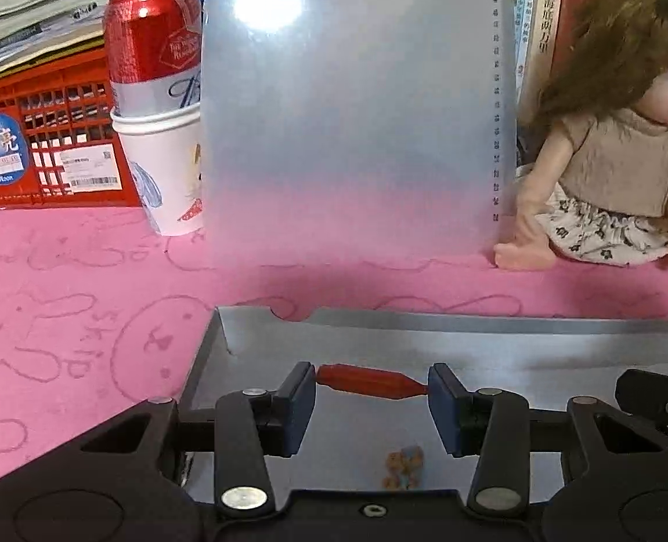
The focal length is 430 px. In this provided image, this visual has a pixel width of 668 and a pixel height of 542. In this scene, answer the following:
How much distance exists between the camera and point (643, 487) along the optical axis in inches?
1.98

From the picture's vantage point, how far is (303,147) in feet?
0.944

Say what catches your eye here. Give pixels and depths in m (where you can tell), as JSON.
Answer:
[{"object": "translucent clipboard", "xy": [354, 95], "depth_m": 0.282}, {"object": "white cup", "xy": [166, 175], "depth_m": 0.283}, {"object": "shiny metal tray", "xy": [522, 335], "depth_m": 0.202}, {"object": "red basket", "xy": [23, 147], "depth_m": 0.328}, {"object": "red pen", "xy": [371, 382]}]

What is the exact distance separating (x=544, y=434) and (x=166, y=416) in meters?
0.085

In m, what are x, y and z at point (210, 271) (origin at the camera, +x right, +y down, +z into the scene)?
(-0.083, 0.000, 0.284)

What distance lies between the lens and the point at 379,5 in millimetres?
264

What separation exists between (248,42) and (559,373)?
11.10 inches

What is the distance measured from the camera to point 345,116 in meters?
0.286

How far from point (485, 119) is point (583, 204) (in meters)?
0.107

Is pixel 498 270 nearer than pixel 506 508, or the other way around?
pixel 506 508

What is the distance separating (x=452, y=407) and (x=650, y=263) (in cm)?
30.6

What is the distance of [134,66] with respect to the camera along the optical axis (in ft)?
0.746

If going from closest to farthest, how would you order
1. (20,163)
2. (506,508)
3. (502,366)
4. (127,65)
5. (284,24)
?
(506,508) < (502,366) < (127,65) < (284,24) < (20,163)

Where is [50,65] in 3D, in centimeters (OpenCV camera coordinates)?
(-23.6, -16.5, 26.8)

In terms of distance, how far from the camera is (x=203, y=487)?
0.157 m

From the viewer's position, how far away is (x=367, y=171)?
296mm

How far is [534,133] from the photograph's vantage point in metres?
0.303

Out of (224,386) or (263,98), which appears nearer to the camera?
(224,386)
